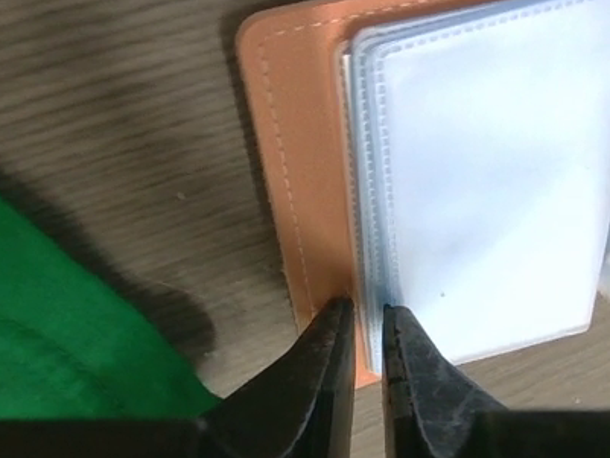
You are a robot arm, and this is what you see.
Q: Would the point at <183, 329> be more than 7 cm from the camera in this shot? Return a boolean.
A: true
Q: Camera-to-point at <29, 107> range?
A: 10.3 cm
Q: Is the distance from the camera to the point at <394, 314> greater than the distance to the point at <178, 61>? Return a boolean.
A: true
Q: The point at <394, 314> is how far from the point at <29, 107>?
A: 7.3 cm
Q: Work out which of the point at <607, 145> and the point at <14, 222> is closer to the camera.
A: the point at <14, 222>
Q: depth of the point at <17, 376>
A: 12.3 cm
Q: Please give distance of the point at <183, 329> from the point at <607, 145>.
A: 9.6 cm
